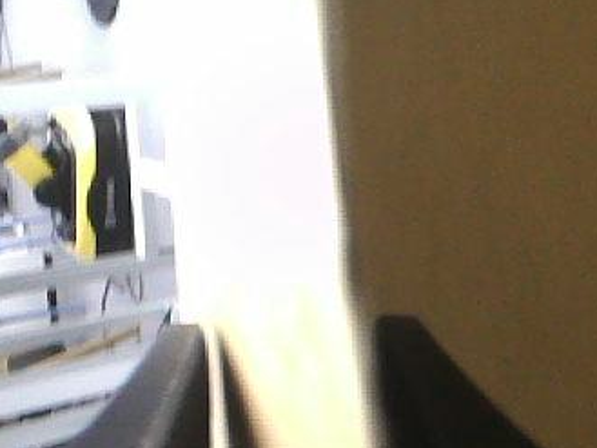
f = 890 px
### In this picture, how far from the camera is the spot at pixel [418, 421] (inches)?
3.7 inches from the camera.

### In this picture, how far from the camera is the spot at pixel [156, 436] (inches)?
3.5 inches from the camera.

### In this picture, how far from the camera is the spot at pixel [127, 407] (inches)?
3.7 inches from the camera.

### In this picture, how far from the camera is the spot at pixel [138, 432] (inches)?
3.5 inches from the camera.

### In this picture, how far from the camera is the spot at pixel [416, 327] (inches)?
4.5 inches from the camera.

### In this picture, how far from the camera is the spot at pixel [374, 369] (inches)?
4.4 inches from the camera.

